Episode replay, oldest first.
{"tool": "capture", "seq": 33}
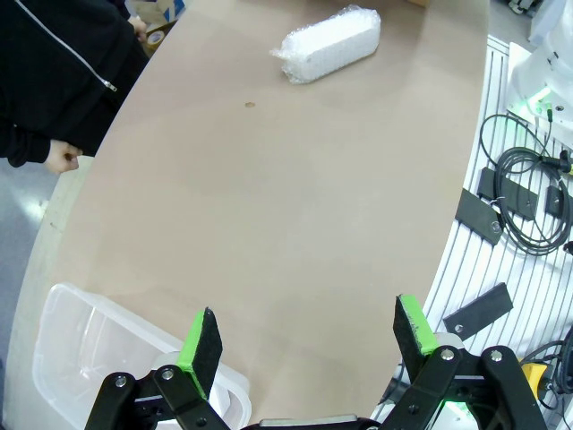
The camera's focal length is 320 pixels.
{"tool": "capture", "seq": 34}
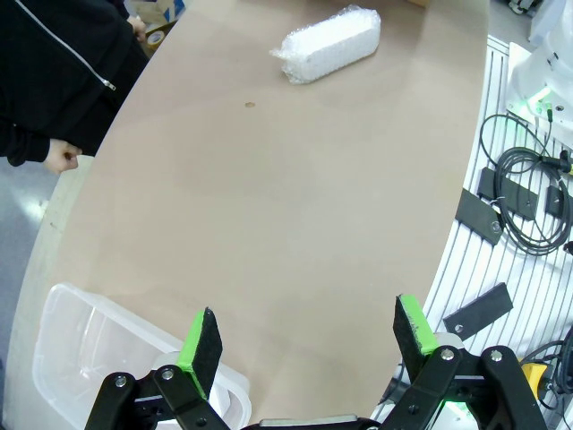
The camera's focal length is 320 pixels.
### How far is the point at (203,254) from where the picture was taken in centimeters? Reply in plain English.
Its depth is about 46.4 centimetres.

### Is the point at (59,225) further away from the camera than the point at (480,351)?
Yes

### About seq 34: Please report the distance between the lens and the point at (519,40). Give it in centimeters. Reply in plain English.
I'd estimate 131.7 centimetres.

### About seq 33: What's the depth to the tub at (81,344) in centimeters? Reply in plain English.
I'd say 44.9 centimetres.

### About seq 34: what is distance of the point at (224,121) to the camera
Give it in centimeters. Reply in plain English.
Roughly 49.8 centimetres from the viewpoint.

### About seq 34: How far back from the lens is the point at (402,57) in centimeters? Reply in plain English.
It's 48.8 centimetres away.

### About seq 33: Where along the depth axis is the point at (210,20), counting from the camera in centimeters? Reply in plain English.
The point at (210,20) sits about 54.4 centimetres away.

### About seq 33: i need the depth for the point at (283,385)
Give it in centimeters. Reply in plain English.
That's 42.0 centimetres.

